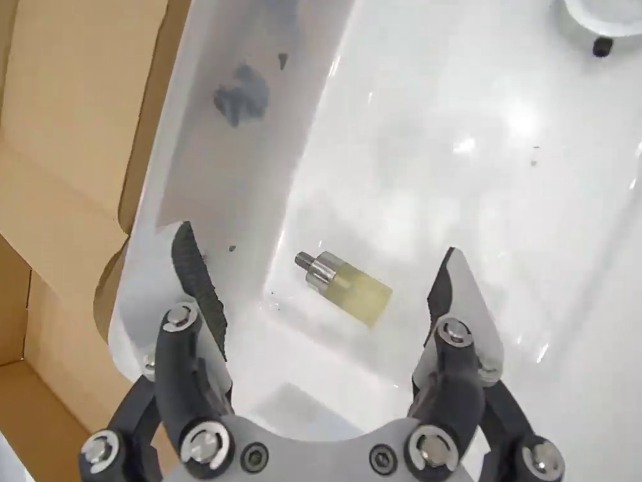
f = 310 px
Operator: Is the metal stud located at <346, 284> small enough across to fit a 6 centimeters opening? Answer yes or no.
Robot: Yes
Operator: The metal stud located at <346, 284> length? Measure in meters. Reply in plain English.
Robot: At full length, the metal stud located at <346, 284> measures close to 0.064 meters.
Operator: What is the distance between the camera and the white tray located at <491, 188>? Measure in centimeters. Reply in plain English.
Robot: The distance between the lens and the white tray located at <491, 188> is 15.9 centimeters.
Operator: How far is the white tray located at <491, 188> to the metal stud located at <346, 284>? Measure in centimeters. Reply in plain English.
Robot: The distance of the white tray located at <491, 188> from the metal stud located at <346, 284> is about 9.5 centimeters.
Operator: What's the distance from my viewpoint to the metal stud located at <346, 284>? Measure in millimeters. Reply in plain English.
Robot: In this image, the depth of the metal stud located at <346, 284> is roughly 183 millimeters.
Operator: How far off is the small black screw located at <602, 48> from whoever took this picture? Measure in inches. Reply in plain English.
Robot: The depth of the small black screw located at <602, 48> is 5.1 inches.
